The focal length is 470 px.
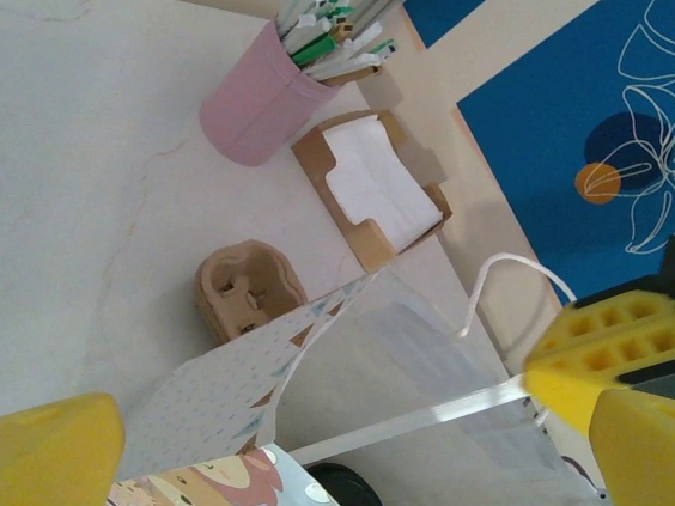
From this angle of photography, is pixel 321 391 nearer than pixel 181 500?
No

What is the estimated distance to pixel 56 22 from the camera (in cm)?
48.1

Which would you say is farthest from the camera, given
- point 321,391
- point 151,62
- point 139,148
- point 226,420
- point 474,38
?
point 474,38

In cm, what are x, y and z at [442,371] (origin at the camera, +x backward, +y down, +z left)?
(-27.3, 6.9, -6.1)

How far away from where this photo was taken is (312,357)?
0.30 m

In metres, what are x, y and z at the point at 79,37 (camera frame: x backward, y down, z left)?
(-0.492, -0.227, 0.272)

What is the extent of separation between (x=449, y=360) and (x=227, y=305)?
0.862 feet

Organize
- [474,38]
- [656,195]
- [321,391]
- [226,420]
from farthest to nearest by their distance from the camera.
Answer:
[474,38]
[656,195]
[321,391]
[226,420]

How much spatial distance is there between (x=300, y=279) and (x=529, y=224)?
0.41 metres

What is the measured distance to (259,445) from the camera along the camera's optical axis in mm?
163

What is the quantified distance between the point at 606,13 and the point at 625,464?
0.74 meters

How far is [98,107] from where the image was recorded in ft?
1.55

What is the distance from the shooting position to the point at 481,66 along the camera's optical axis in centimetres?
75.8

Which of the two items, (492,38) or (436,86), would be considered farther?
(436,86)

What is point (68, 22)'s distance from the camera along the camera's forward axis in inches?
19.33

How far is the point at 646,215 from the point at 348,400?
565 mm

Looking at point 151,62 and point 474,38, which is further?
point 474,38

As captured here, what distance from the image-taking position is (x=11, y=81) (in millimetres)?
425

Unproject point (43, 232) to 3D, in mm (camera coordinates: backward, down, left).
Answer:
(-393, -17, 244)

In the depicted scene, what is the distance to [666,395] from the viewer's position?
162 mm

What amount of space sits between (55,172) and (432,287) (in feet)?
1.75

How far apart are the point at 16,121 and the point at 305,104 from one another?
0.27 metres

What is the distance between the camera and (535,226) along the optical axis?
752 millimetres
